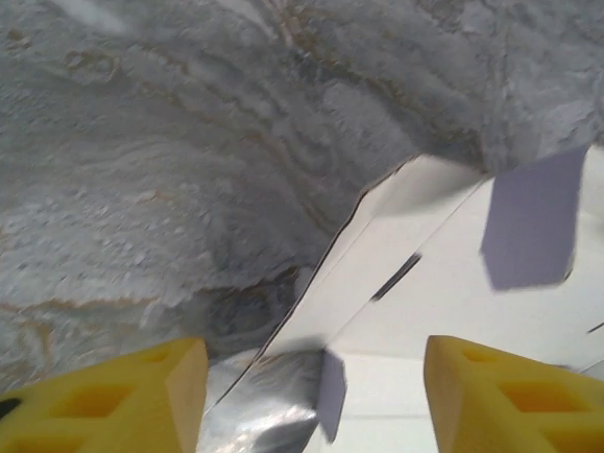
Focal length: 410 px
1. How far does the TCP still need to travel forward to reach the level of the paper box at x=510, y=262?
About 1.8 inches
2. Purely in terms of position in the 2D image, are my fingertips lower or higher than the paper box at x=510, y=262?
Lower
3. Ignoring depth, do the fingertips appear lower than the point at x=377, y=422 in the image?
No
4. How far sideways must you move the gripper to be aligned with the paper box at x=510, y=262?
Right 2.5 inches
